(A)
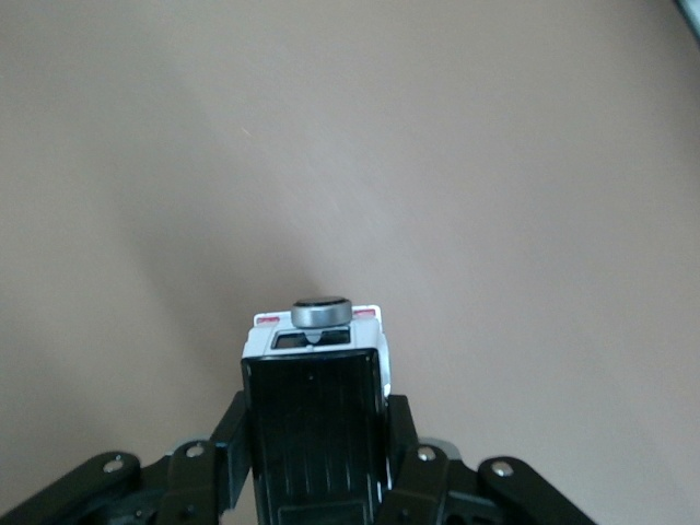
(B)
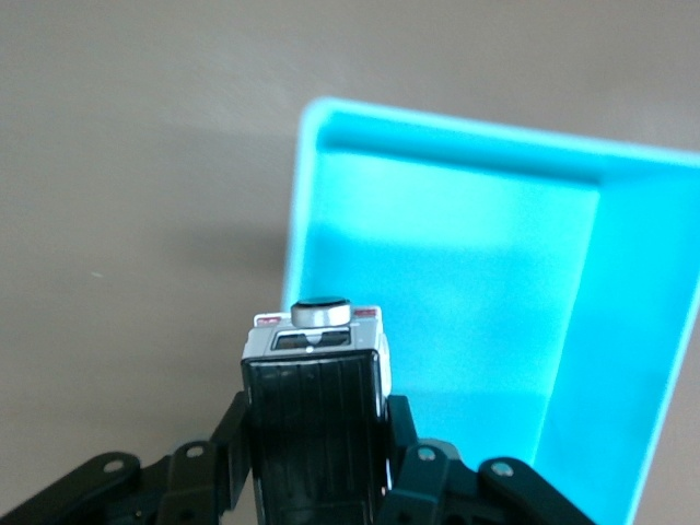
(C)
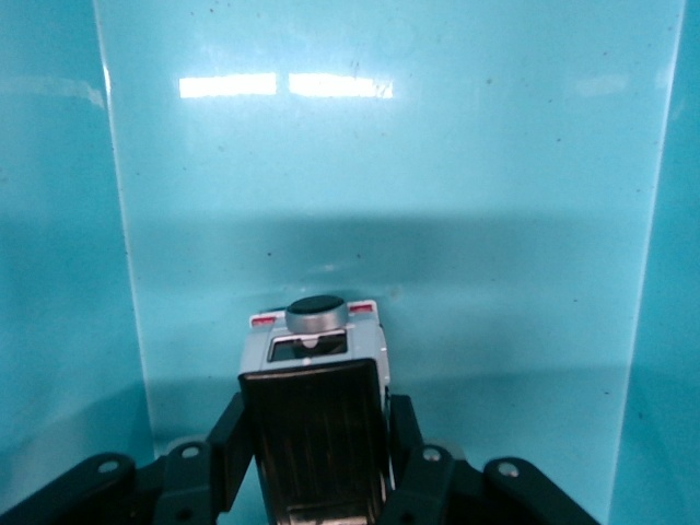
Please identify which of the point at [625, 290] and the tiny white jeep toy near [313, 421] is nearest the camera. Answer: Looking at the point at [625, 290] and the tiny white jeep toy near [313, 421], what sits nearer the lens is the tiny white jeep toy near [313, 421].
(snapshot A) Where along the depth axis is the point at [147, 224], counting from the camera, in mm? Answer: The photo places the point at [147, 224] at a depth of 299 millimeters.
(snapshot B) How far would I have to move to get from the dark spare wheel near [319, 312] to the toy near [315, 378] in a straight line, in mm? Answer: The segment joining the dark spare wheel near [319, 312] and the toy near [315, 378] has a length of 26 millimeters.
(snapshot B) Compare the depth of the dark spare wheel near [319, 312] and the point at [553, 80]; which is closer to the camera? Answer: Between the point at [553, 80] and the dark spare wheel near [319, 312], the nearer to the camera turns out to be the dark spare wheel near [319, 312].
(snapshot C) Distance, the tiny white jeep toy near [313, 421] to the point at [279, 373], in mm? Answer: From the tiny white jeep toy near [313, 421] to the point at [279, 373] it is 19 millimeters.
